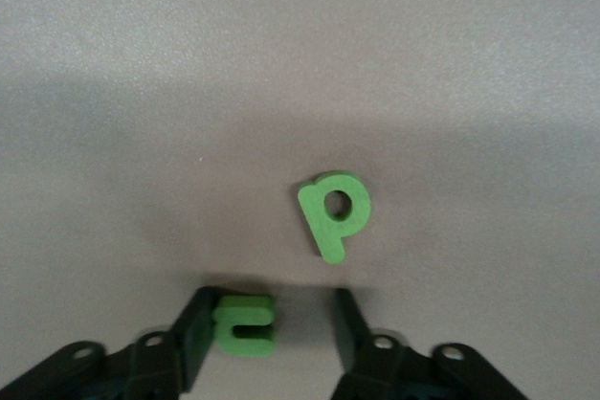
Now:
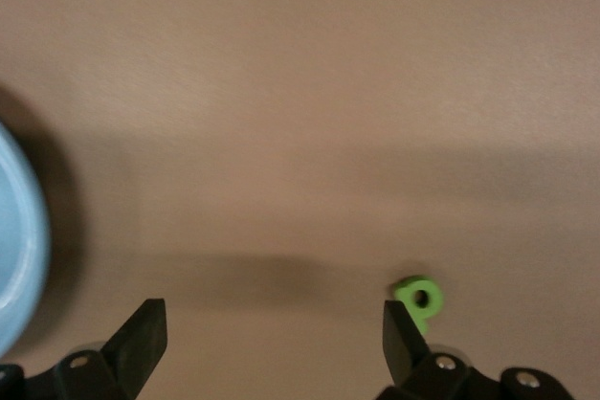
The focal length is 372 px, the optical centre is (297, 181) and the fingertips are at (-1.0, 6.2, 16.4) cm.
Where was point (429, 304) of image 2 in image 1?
[348, 215]
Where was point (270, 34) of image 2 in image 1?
out of view
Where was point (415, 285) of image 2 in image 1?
[330, 183]
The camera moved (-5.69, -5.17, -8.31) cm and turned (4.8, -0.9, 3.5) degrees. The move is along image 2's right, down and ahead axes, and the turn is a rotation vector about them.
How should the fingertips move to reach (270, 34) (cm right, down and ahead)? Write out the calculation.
Match in image 1: out of view, so can't triangulate
Depth by eye ~ 20.7 cm
Right of the camera = (x - centre x) * depth / focal length = (270 - 297) * 20.7 / 372 = -1.5 cm
Down from the camera = (y - centre y) * depth / focal length = (34 - 181) * 20.7 / 372 = -8.2 cm
From the fingertips = (right, down, depth) - fingertips = (-1.5, -8.2, 20.7) - (-1.0, 6.2, 16.4) = (-0.5, -14.4, 4.3) cm
Between the fingers? no
